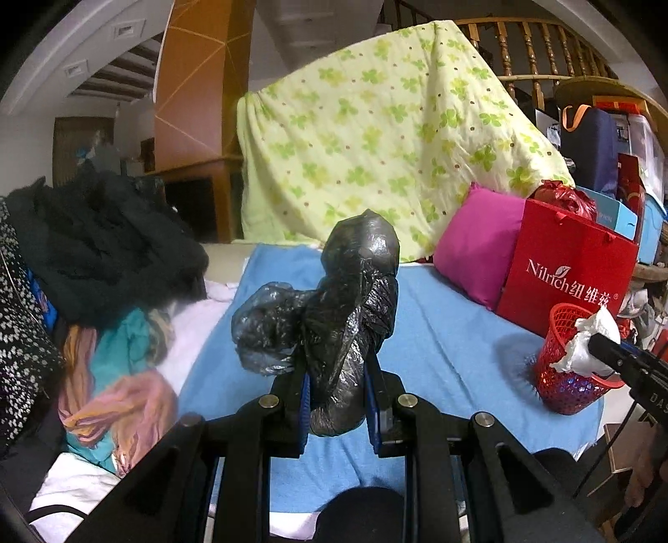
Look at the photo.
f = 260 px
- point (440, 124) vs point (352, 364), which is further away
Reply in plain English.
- The more distant is point (440, 124).
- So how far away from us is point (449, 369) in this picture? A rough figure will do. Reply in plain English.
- It's roughly 18 inches from the lens.
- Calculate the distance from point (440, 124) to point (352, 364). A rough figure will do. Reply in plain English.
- 45 inches or so.
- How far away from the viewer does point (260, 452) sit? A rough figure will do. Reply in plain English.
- That's 2 inches.
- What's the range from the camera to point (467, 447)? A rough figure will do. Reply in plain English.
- Looks like 2 inches.
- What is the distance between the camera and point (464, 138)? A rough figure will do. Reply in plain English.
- Maybe 31 inches.
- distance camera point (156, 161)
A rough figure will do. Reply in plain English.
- Roughly 35 inches.
